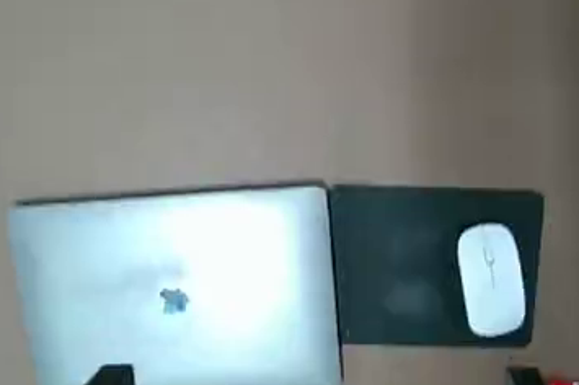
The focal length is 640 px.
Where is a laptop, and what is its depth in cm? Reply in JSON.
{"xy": [201, 287], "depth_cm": 61.6}
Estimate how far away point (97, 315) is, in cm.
61.9
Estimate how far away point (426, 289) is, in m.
0.628
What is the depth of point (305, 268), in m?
0.615
